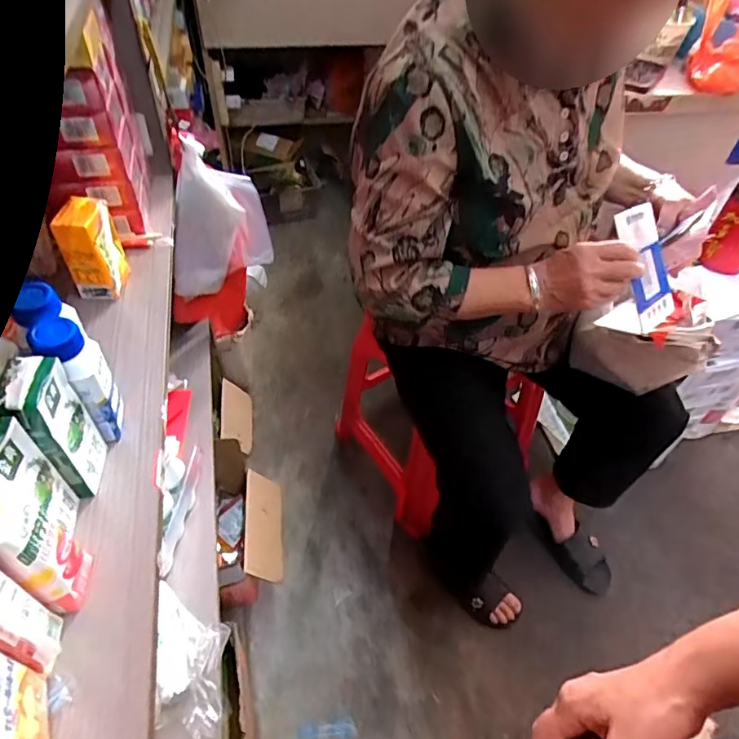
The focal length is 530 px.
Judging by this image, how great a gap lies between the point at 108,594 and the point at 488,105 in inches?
25.48

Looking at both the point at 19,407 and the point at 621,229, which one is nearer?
the point at 19,407

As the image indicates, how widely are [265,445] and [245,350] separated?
0.820 ft

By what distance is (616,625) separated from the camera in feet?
3.793

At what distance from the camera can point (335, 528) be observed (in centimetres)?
124.4

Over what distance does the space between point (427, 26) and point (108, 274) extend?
468 millimetres

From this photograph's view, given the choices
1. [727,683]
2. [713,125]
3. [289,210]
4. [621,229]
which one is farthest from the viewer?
[289,210]

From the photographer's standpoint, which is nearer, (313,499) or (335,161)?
(313,499)

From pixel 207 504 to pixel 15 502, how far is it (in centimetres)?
52.0

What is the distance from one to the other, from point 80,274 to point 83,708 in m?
0.463

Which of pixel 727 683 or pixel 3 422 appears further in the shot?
pixel 3 422

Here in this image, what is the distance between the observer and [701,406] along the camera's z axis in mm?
1169

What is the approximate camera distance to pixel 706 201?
73.8cm

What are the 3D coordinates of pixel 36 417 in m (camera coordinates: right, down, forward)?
(-0.252, 0.036, 0.398)

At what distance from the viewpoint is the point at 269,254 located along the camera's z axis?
1.038 m

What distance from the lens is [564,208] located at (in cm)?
72.3

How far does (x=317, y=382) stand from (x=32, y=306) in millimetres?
1068

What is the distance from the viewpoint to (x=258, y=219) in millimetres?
976

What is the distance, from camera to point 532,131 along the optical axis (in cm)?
67.4

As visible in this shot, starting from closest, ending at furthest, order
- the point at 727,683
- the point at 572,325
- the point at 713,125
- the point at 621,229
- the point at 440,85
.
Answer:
1. the point at 727,683
2. the point at 440,85
3. the point at 621,229
4. the point at 572,325
5. the point at 713,125

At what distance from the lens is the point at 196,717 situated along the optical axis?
62.2 centimetres

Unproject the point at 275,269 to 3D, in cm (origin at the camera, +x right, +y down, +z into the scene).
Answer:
(-33.6, -35.6, 187.5)

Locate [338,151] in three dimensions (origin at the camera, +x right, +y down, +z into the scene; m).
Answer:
(-0.131, -0.938, 2.262)
